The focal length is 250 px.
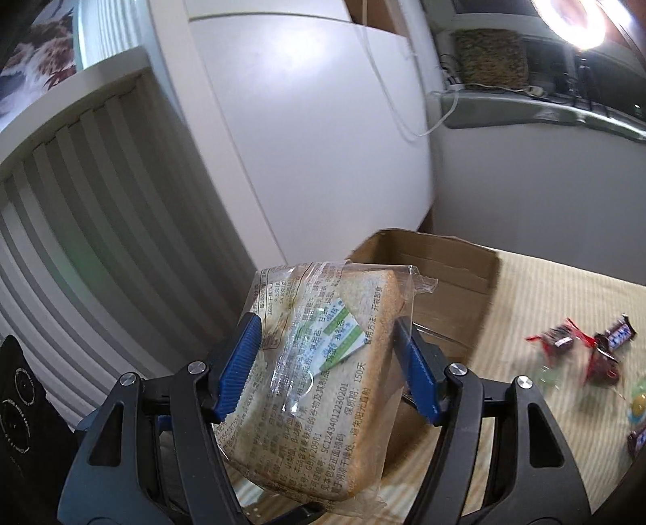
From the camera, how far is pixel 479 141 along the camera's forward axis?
1.724 feet

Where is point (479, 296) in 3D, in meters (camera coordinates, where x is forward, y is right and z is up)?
(0.245, 0.181, -0.047)

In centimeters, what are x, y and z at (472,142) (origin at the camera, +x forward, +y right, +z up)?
(54.0, 40.9, 30.8)

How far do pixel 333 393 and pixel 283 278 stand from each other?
6.5 cm

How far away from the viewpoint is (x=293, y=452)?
75 millimetres

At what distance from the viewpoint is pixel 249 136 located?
0.215 meters

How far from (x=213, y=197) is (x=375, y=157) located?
29.7 centimetres

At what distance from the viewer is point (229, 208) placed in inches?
8.25

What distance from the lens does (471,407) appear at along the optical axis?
2.06 inches

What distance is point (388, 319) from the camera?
0.330ft

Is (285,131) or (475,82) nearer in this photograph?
(285,131)

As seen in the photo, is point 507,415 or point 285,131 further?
point 285,131

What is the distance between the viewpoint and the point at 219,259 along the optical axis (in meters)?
0.319

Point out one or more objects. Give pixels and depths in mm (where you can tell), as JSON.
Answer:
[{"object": "open cardboard box", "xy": [444, 263], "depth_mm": 274}, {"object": "small yellow-green ball", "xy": [638, 404]}, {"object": "white cabinet", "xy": [303, 121], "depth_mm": 265}, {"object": "striped cloth", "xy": [545, 291]}]

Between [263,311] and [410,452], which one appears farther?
[410,452]

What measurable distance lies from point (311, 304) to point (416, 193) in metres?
0.543

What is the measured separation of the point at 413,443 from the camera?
15.2cm

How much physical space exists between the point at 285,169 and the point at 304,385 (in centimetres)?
22.6
